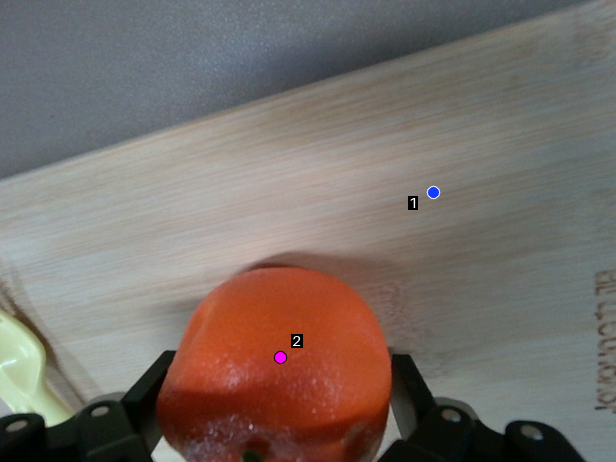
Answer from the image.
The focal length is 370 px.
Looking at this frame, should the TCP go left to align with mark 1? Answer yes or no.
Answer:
no
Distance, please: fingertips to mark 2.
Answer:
65 millimetres
